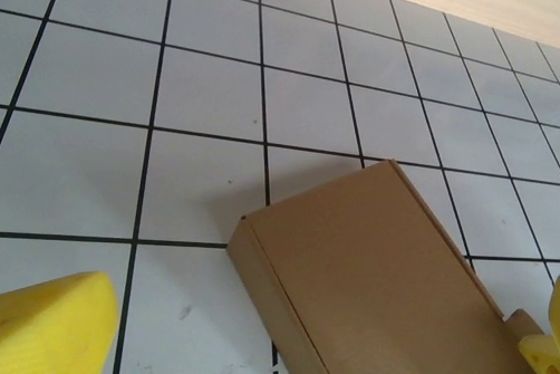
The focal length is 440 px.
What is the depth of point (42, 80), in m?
0.353
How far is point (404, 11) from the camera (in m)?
0.643
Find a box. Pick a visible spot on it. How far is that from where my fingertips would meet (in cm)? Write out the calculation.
Where the fingertips would meet: at (332, 293), depth: about 9.4 cm
Box: at (374, 308), depth: about 29.6 cm
Ahead = object depth - fingertip depth = 29.6 - 9.4 = 20.2 cm
Right of the fingertips: about 3.1 cm
Down from the fingertips: about 8.4 cm
Straight-line distance = sqrt(ahead^2 + right^2 + down^2) = sqrt(20.2^2 + 3.1^2 + 8.4^2) = 22.1 cm
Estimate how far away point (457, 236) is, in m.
0.435
